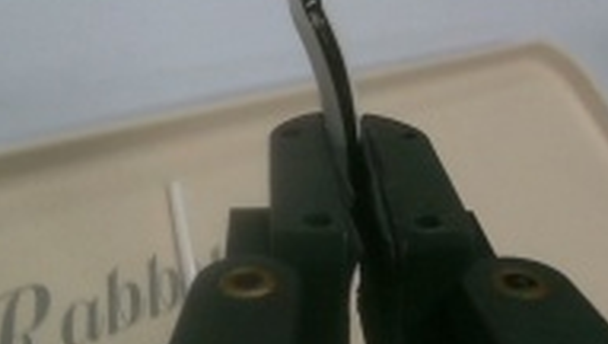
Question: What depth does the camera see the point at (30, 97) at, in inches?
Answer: 8.3 inches

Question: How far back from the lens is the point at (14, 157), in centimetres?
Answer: 19.0 centimetres

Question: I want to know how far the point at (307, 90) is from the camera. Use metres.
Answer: 0.266 metres

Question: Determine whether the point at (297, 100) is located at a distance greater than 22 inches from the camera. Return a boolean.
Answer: false

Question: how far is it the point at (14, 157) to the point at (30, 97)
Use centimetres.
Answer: 3.0 centimetres

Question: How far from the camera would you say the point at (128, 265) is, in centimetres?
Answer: 20.2 centimetres

